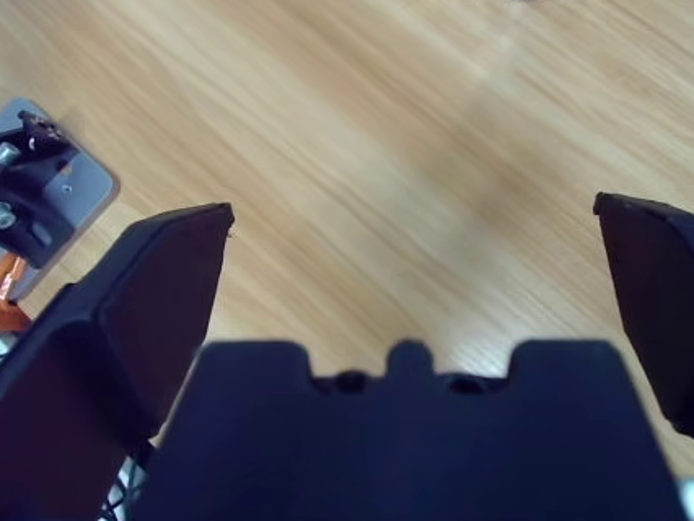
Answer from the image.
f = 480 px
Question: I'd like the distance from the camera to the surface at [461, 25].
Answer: 33.1 centimeters

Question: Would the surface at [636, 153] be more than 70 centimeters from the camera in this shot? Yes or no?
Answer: no

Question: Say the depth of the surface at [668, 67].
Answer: 30.1 centimeters

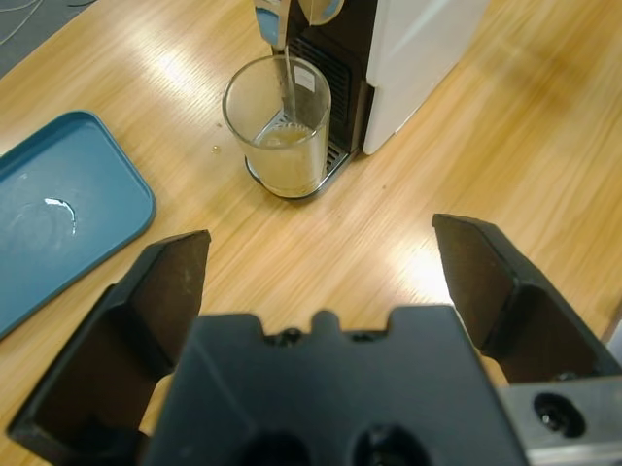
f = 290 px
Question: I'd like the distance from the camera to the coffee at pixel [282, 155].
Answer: 19.6 centimeters

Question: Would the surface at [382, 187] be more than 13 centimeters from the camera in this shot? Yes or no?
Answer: yes

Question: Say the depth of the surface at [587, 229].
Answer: 28.0 centimeters

